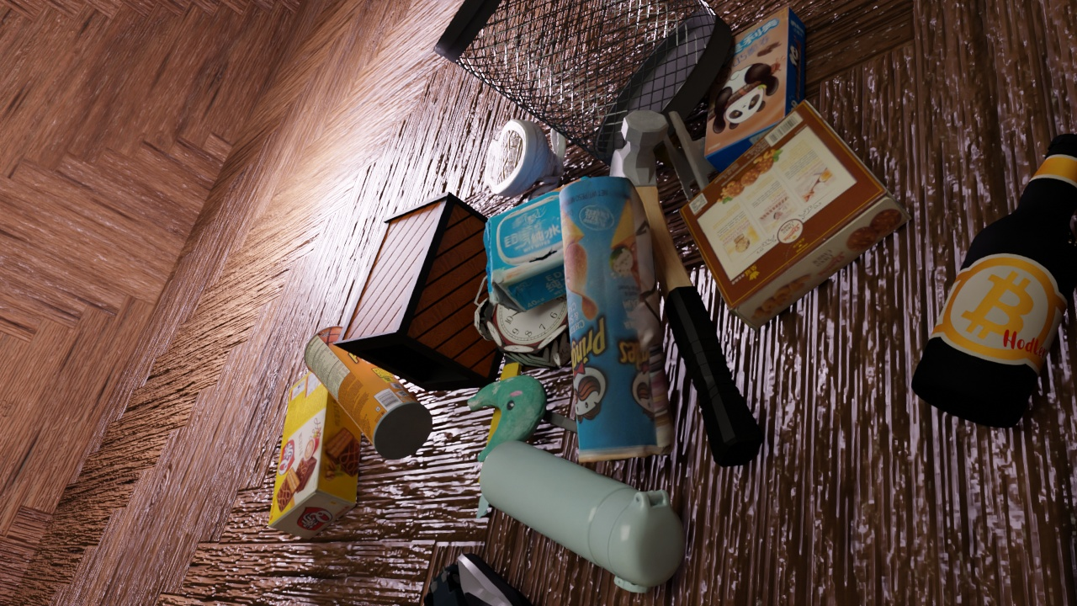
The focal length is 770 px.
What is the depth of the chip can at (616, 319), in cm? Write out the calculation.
Edges: (598, 177), (625, 458)
Physical size across the view ≈ 23.3 cm
Size in pixels = sqrt((625 - 598)^2 + (458 - 177)^2) = 282 px
Distance = focal length * physical size / size in pixels = 770 * 23.3 / 282 = 63.6 cm
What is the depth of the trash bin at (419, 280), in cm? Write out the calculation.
Edges: (442, 195), (442, 391)
Physical size across the view ≈ 22.8 cm
Size in pixels = 391 - 195 = 196 px
Distance = focal length * physical size / size in pixels = 770 * 22.8 / 196 = 89.6 cm
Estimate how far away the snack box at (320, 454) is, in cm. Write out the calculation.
Edges: (314, 374), (288, 533)
Physical size across the view ≈ 21.7 cm
Size in pixels = sqrt((314 - 288)^2 + (533 - 374)^2) = 161 px
Distance = focal length * physical size / size in pixels = 770 * 21.7 / 161 = 103.8 cm
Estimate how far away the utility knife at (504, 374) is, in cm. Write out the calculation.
Edges: (514, 361), (478, 518)
Physical size across the view ≈ 16.6 cm
Size in pixels = sqrt((514 - 478)^2 + (518 - 361)^2) = 161 px
Distance = focal length * physical size / size in pixels = 770 * 16.6 / 161 = 79.4 cm
